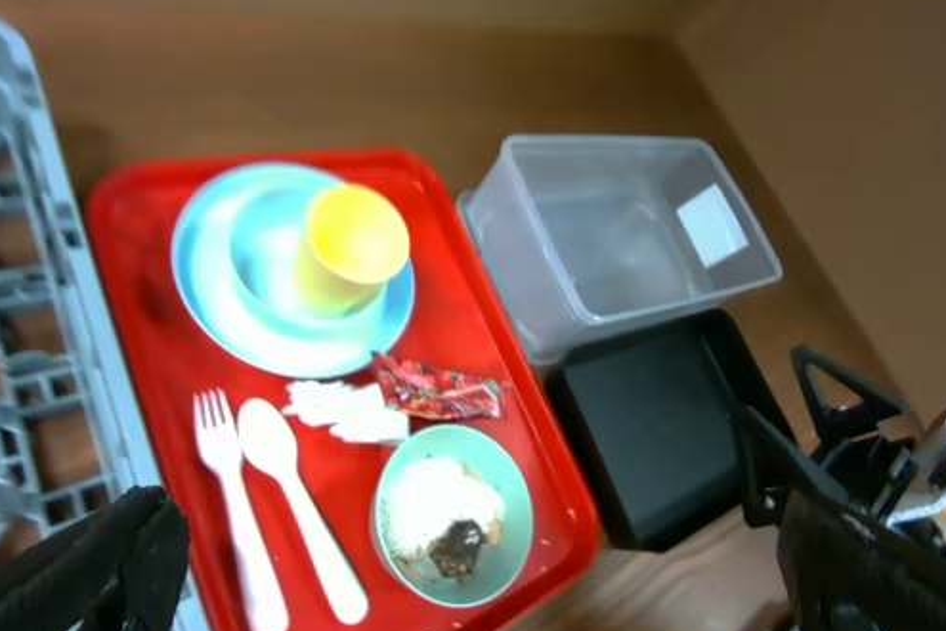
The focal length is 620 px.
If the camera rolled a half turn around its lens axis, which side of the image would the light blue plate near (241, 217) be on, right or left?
right
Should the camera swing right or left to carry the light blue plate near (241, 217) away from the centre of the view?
right
